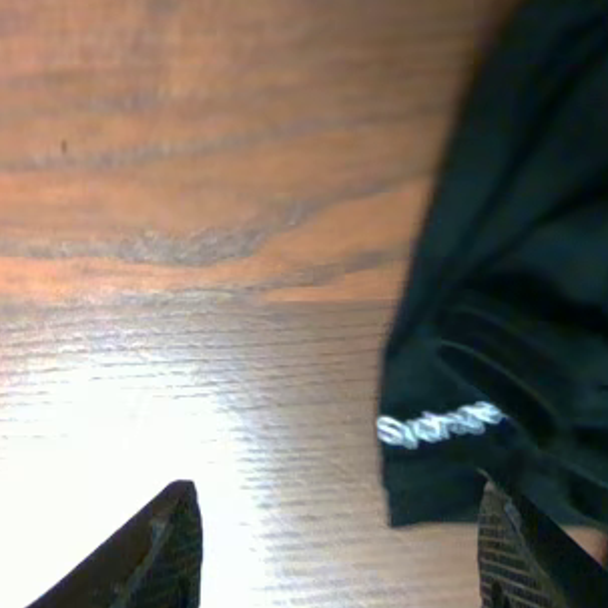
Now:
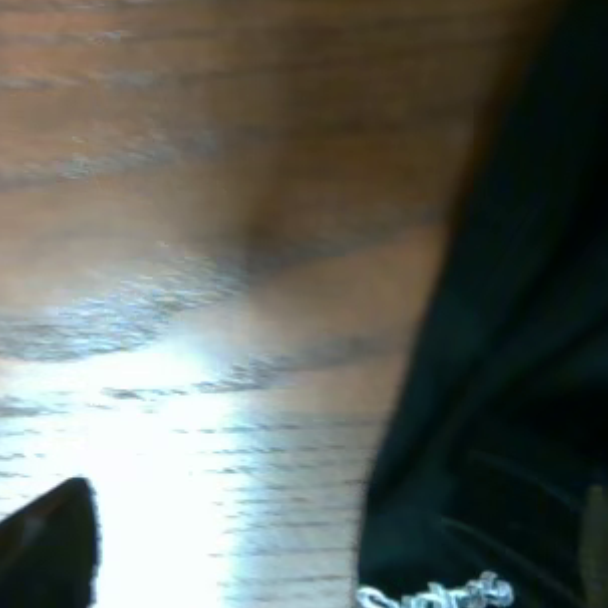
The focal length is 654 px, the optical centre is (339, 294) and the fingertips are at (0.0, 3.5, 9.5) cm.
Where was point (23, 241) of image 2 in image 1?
[170, 189]
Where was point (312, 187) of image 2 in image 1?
[348, 155]
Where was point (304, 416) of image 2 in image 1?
[341, 304]
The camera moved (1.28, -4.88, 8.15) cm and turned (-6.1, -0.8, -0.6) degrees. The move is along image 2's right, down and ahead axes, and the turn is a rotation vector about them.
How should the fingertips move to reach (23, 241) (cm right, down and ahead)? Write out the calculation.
Match in image 1: (170, 189)
Lens distortion: small
Corrected for the turn = (170, 189) rotated by (6.1, 0.8, 0.6) degrees = (177, 115)
Disparity in x = 177 - 23 = 154 px
Pixels from centre = 177 - 339 = -162 px
Depth = (focal length · move right - pixels from centre · move ahead) / disparity = (654 · 1.28 - (-162) · 8.15) / 154 = (837.12 - (-1320.3)) / 154 = 2157.42 / 154 = 14.0 cm
Right of the camera = (x - centre x) · depth / focal length = (23 - 339) · 14.0 / 654 = -6.8 cm
Down from the camera = (y - centre y) · depth / focal length = (241 - 294) · 14.0 / 654 = -1.1 cm
Offset = (right, down, depth) - fingertips = (-6.8, -1.1, 14.0) - (0.0, 3.5, 9.5) = (-6.8, -4.6, 4.5) cm
Would closing now pinch that exact spot? no
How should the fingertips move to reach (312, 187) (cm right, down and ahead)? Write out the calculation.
Match in image 1: (348, 155)
Lens distortion: small
Corrected for the turn = (348, 155) rotated by (6.1, 0.8, 0.6) degrees = (359, 80)
Disparity in y = 80 - 187 = -107 px
Pixels from centre = 80 - 294 = -214 px
Depth = (focal length · move down - pixels from centre · move ahead) / disparity = (654 · (-4.88) - (-214) · 8.15) / (-107) = (-3191.52 - (-1744.1)) / (-107) = -1447.42 / (-107) = 13.5 cm
Right of the camera = (x - centre x) · depth / focal length = (312 - 339) · 13.5 / 654 = -0.6 cm
Down from the camera = (y - centre y) · depth / focal length = (187 - 294) · 13.5 / 654 = -2.2 cm
Offset = (right, down, depth) - fingertips = (-0.6, -2.2, 13.5) - (0.0, 3.5, 9.5) = (-0.6, -5.7, 4.0) cm
Would closing now pinch that exact spot? no
